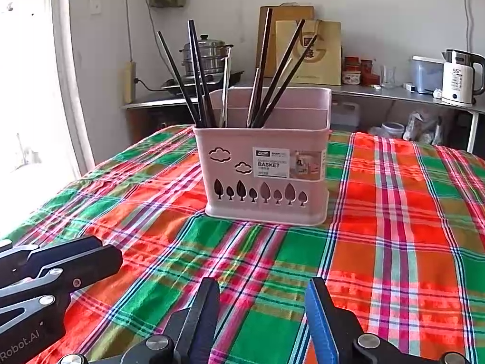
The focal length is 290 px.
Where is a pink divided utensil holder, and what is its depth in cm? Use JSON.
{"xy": [268, 173], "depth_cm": 31.2}
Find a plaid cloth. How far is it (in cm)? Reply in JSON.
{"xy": [421, 244], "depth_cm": 27.7}
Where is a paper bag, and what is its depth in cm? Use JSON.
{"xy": [321, 68], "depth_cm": 125.2}
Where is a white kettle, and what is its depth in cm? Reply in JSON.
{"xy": [458, 92], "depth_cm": 92.7}
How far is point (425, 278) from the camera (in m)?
0.237
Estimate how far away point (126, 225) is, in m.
0.343
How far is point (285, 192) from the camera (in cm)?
32.0
